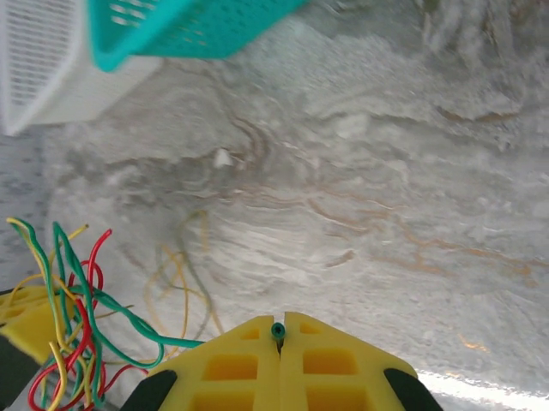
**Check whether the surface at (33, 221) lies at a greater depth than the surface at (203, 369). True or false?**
true

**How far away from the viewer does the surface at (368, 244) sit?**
The depth is 0.220 meters.

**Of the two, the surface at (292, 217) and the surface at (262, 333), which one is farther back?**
That's the surface at (292, 217).

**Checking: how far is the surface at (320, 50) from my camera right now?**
Somewhere near 0.244 meters.

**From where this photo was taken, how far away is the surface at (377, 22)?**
About 0.216 meters from the camera.

